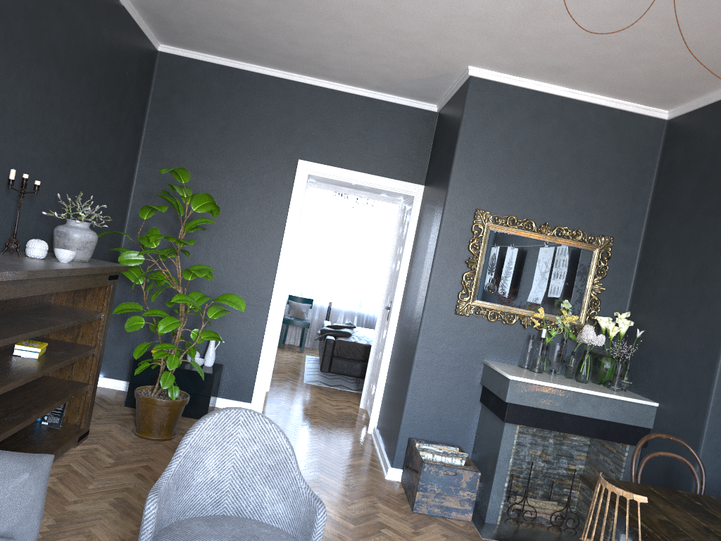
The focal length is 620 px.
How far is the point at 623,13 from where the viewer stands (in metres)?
3.20

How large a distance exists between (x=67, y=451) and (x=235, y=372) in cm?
186

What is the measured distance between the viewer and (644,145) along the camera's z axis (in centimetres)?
457

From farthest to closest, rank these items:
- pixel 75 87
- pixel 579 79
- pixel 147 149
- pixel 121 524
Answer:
pixel 147 149
pixel 579 79
pixel 75 87
pixel 121 524

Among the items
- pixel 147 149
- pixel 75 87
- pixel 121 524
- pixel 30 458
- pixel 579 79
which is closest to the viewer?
pixel 30 458

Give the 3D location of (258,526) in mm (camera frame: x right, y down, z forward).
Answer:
(-390, 937, 2378)

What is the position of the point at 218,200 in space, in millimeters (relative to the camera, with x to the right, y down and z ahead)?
(-1243, -701, 5469)

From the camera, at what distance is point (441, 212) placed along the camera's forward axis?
14.8ft

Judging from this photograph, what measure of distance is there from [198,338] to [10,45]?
2142 mm

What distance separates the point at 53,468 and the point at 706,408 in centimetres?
372

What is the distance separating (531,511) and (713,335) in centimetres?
164

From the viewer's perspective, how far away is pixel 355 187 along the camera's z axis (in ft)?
20.5

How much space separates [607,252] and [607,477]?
157cm

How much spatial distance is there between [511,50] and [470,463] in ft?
8.86

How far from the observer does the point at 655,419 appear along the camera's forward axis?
13.2 feet

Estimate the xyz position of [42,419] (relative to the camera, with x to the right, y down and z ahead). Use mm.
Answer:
(-2012, 879, 3951)

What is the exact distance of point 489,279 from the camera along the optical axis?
4.49 meters

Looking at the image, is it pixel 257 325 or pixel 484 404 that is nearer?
pixel 484 404

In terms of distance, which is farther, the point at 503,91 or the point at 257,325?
the point at 257,325

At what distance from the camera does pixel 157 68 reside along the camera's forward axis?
5388 mm

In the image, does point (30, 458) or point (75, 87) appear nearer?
point (30, 458)

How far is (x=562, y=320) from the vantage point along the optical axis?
14.7 ft

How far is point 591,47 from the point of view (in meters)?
3.70
